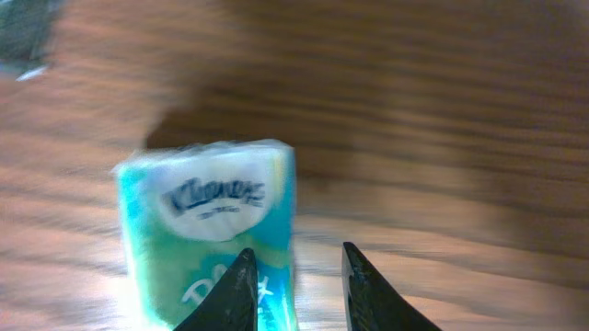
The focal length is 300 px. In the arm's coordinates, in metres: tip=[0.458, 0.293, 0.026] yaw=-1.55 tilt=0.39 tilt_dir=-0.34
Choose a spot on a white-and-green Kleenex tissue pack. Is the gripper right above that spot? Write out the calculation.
White-and-green Kleenex tissue pack: at (207, 194)
Going straight down, the gripper lands at: (291, 273)
Error right in the image: about -0.024 m
Error up in the image: about 0.027 m
Image right, in the arm's axes = (cos(yaw), sin(yaw)) = (cos(-1.55), sin(-1.55)) = (0.021, -1.000)
Image up, in the arm's axes = (-sin(yaw), cos(yaw)) = (1.000, 0.021)
Move = error right * image right + error up * image up = -0.024 * (0.021, -1.000) + 0.027 * (1.000, 0.021) = (0.026, 0.025) m
Target = tip + move = (0.458, 0.293) + (0.026, 0.025) = (0.484, 0.318) m
Distance to move = sqrt(0.026^2 + 0.025^2) = 0.036 m
Lined up (within 0.02 m)? 0.036 >= 0.02, so no
